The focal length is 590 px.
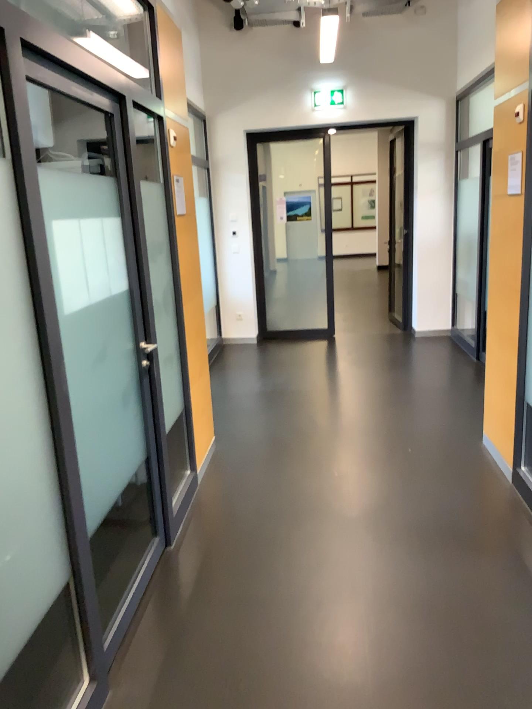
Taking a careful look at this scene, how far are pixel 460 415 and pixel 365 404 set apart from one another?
2.36ft

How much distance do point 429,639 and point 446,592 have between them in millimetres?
297

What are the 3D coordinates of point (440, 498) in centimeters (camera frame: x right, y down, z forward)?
(95, 82, 320)

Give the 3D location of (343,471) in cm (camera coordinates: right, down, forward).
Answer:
(48, 75, 361)

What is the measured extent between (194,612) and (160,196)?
1917 mm

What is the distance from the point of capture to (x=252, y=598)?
2467 mm

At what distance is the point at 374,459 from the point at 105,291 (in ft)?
7.07

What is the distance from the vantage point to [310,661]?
83.0 inches

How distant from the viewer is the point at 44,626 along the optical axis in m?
2.31

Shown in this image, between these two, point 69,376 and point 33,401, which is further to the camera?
point 69,376

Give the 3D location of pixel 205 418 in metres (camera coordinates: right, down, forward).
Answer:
(-0.37, 0.44, 3.66)

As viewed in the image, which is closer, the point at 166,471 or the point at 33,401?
the point at 33,401

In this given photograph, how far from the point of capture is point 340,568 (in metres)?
2.64

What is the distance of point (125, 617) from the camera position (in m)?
2.31

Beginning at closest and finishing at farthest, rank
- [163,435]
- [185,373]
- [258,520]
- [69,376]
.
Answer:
[69,376] → [163,435] → [258,520] → [185,373]

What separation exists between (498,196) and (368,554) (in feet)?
6.90

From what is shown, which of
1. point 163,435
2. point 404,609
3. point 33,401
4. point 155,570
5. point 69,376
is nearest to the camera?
point 33,401

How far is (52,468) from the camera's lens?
1.72 metres

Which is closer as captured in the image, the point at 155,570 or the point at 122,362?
the point at 122,362

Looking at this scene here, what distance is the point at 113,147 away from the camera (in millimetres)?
2480

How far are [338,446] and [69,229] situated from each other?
2.54m

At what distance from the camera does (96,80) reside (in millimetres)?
2059

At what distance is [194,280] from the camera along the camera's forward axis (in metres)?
3.61
